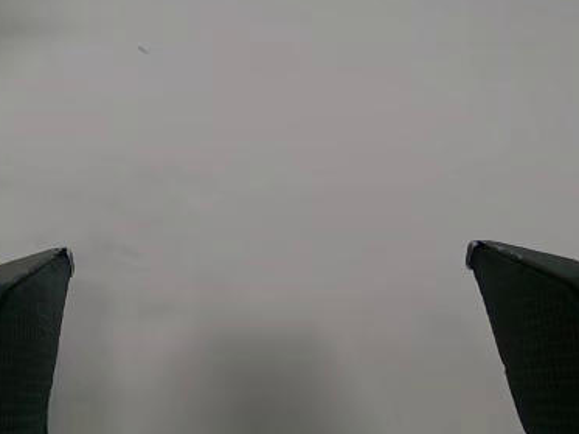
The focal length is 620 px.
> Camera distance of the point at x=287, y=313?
Approximately 15.1 cm.
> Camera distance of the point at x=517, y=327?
Approximately 9.4 cm.
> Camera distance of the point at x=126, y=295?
Approximately 14.7 cm.
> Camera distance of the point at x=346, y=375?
Approximately 13.9 cm.
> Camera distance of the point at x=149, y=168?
Approximately 18.5 cm.
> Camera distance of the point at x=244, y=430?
Approximately 12.7 cm.
